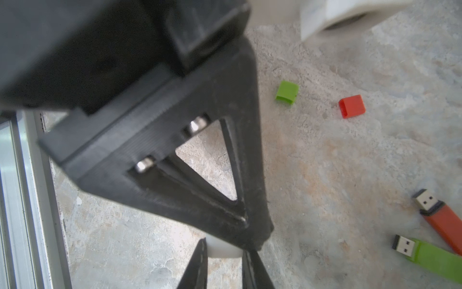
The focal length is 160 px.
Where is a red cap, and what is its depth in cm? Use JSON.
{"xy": [352, 106], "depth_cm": 15.1}
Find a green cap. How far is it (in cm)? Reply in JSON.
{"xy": [287, 91], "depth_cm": 15.8}
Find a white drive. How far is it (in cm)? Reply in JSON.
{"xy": [224, 247], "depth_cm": 8.8}
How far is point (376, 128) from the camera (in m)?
0.154
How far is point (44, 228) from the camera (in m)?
0.172
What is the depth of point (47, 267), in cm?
16.6
